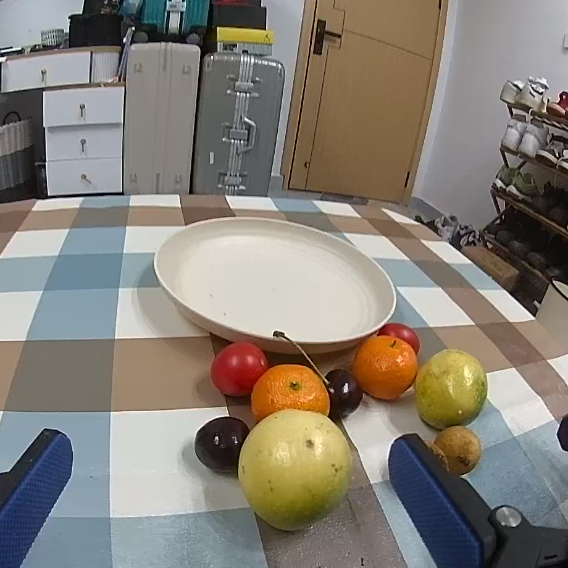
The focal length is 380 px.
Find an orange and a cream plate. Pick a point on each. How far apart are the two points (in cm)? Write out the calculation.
Orange: pixel (286, 386), depth ≈ 21.8 cm
Cream plate: pixel (244, 277), depth ≈ 38.9 cm
Difference across the image ≈ 8.6 cm
Depth difference = 38.9 - 21.8 = 17.1 cm
Straight-line distance = √(difference across the image² + depth difference²) = √(8.6² + 17.1²) = 19.1 cm
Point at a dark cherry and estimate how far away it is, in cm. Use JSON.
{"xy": [220, 439], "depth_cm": 20.0}
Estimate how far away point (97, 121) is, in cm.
165.3
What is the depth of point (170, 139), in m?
1.76
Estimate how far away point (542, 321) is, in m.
1.13
